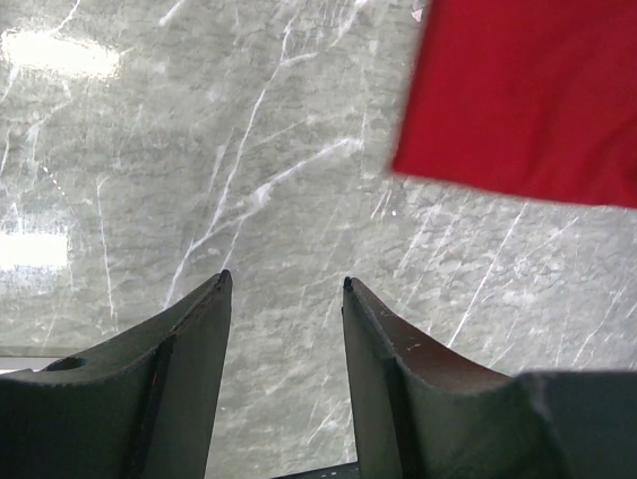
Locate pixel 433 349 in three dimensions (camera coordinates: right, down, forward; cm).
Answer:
(2.2, 2.1, 8.7)

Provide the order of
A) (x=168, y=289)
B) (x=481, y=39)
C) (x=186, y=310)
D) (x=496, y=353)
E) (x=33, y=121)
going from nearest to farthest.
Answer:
(x=186, y=310)
(x=33, y=121)
(x=168, y=289)
(x=481, y=39)
(x=496, y=353)

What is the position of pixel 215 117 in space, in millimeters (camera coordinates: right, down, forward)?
(-71, -84, 301)

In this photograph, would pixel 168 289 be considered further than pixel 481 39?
No

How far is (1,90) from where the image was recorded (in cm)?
24.6

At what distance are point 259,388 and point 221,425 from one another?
0.043 meters

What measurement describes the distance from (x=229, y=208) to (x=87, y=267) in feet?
0.340

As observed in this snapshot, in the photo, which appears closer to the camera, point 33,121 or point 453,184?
point 33,121

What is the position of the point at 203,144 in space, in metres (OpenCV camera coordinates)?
(-0.080, -0.066, 0.303)

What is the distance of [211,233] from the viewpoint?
1.056ft

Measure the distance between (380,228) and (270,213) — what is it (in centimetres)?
10.2

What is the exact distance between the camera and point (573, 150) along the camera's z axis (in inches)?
15.30

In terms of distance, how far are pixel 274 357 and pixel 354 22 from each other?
0.893ft

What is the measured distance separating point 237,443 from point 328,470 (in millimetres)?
109

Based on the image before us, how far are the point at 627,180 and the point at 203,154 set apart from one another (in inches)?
13.80

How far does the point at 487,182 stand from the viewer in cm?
40.5

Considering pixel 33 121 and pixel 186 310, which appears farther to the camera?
pixel 33 121

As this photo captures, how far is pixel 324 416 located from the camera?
0.415 m

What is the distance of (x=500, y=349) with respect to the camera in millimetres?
497

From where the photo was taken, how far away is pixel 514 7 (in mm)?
342

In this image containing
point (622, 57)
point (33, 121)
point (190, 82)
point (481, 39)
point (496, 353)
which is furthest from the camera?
point (496, 353)

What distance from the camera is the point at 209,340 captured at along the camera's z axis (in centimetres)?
11.8

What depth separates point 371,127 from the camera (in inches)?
13.98
